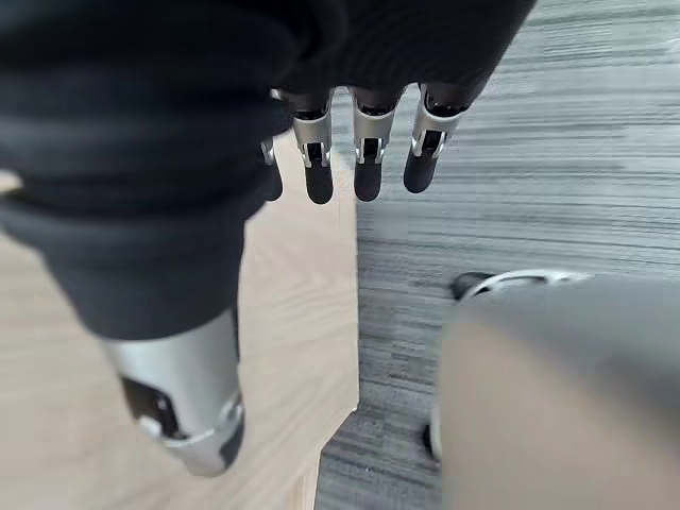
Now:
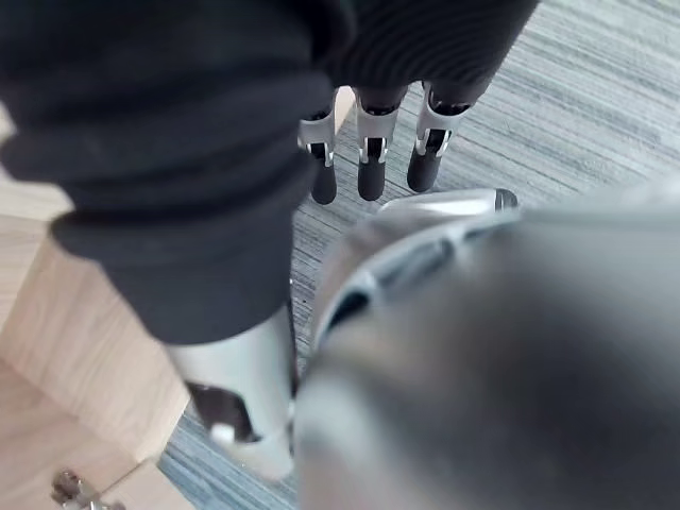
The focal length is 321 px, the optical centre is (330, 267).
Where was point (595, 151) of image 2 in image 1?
[577, 202]
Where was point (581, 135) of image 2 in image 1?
[557, 194]
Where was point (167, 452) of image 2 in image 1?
out of view
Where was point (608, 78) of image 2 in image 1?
[559, 135]
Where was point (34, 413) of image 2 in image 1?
out of view
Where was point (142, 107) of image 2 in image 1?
on the gripper
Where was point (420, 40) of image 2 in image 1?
on the gripper
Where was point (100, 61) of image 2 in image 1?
on the gripper
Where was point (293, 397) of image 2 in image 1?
on the gripper
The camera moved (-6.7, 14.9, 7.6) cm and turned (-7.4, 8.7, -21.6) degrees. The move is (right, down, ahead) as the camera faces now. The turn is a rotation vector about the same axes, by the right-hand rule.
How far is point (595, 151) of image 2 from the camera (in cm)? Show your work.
Same point in image 1: (577, 202)
Lens distortion: small
With the camera's turn undone = (577, 202) rotated by (7.4, -8.7, 21.6) degrees = (524, 248)
Parallax in y = 248 - 151 = 97 px
Pixels from centre = 248 - 267 = -19 px
Depth = (focal length * move down - pixels from centre * move ahead) / parallax = (321 * 14.9 - (-19) * 7.6) / 97 = (4782.9 - (-144.4)) / 97 = 4927.3 / 97 = 50.8 cm
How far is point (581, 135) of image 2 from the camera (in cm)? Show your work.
Same point in image 1: (557, 194)
Lens distortion: small
With the camera's turn undone = (557, 194) rotated by (7.4, -8.7, 21.6) degrees = (512, 234)
Parallax in y = 234 - 135 = 99 px
Pixels from centre = 234 - 267 = -33 px
Depth = (focal length * move down - pixels from centre * move ahead) / parallax = (321 * 14.9 - (-33) * 7.6) / 99 = (4782.9 - (-250.8)) / 99 = 5033.7 / 99 = 50.8 cm
